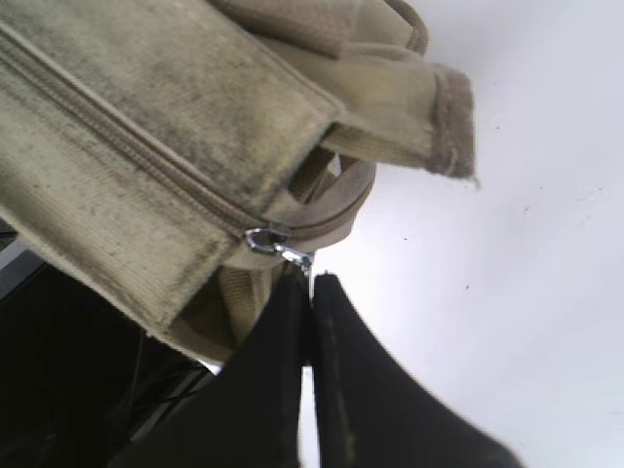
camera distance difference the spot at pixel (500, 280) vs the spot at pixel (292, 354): 20.5 centimeters
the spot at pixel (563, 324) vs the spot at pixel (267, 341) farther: The spot at pixel (563, 324)
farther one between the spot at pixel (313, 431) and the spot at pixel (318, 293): The spot at pixel (313, 431)
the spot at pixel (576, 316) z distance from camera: 28.6 centimeters
